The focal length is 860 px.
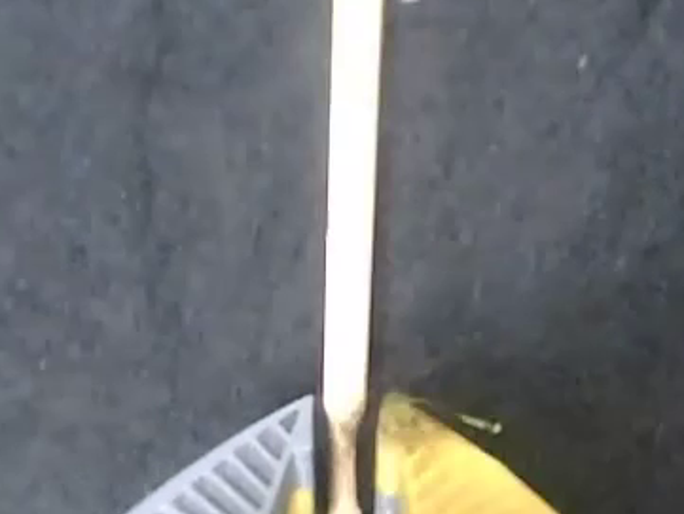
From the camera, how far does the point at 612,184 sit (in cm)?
9.3

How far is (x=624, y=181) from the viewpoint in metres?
0.09

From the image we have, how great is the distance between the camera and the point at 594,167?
9.3cm

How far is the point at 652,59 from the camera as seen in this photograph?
88 millimetres

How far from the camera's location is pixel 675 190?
0.303ft

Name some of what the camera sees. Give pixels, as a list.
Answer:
- single wooden chopstick (353, 131)

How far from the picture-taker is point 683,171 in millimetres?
92

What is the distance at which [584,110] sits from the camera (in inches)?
3.58
